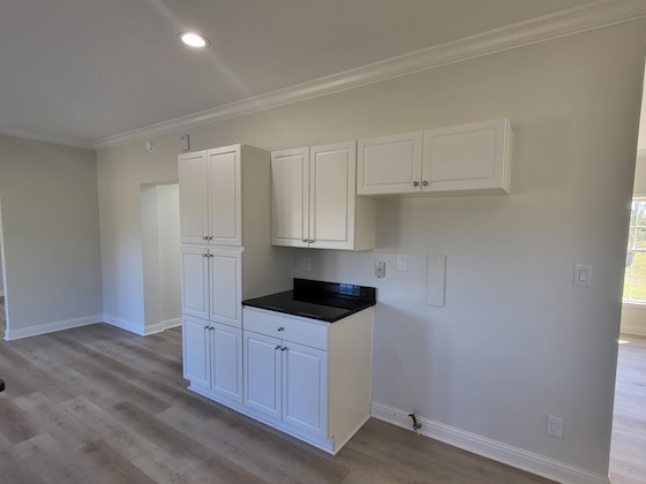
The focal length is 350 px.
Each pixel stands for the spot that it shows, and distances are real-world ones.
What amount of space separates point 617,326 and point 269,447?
223 cm

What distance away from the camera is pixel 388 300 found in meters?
2.59

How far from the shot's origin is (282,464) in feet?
7.02

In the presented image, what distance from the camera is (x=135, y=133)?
438cm

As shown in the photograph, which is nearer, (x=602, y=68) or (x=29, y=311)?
(x=602, y=68)

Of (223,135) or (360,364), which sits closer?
(360,364)

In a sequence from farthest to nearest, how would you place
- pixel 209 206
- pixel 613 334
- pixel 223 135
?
pixel 223 135 > pixel 209 206 > pixel 613 334

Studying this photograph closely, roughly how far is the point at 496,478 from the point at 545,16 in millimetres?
2645

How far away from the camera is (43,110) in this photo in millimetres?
3646

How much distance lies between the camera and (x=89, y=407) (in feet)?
9.29

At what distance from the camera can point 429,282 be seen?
7.86ft

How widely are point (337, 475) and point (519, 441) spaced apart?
116cm

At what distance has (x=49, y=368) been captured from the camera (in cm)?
360

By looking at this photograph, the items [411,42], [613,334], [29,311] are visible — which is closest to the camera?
[613,334]

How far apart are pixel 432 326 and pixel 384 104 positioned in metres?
1.64

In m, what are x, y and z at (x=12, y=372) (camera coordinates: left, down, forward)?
(3.07, 1.30, 3.48)

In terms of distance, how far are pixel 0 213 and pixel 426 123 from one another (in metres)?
5.08

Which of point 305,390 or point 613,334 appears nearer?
point 613,334

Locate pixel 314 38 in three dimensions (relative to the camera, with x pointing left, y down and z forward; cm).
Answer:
(5, -125, 219)

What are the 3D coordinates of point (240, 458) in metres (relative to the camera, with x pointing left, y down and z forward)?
(0.53, 1.40, 2.20)

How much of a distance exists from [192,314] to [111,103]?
216cm

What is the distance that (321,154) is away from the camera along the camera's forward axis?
8.31 ft

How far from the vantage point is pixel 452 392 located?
233 cm
